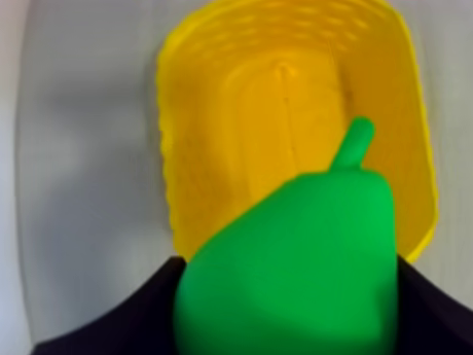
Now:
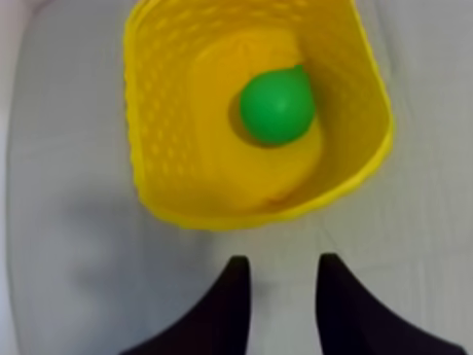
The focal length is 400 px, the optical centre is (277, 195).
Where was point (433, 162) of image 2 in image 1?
[453, 214]
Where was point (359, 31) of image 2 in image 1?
[419, 107]
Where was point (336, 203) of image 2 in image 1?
hidden
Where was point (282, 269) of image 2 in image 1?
hidden
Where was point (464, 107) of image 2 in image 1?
out of view
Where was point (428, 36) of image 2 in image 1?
[470, 78]
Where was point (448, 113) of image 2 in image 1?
out of view
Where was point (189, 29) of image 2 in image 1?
[224, 48]
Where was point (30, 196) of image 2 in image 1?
[36, 198]
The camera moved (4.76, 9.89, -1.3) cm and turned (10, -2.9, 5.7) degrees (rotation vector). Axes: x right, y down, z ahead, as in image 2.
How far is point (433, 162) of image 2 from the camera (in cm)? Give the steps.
In image 1: (453, 214)
Lens distortion: too large to triangulate
Depth by eye: about 37.7 cm
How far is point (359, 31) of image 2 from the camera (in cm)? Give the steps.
In image 1: (419, 107)
Lens distortion: too large to triangulate
Depth by eye: about 28.0 cm
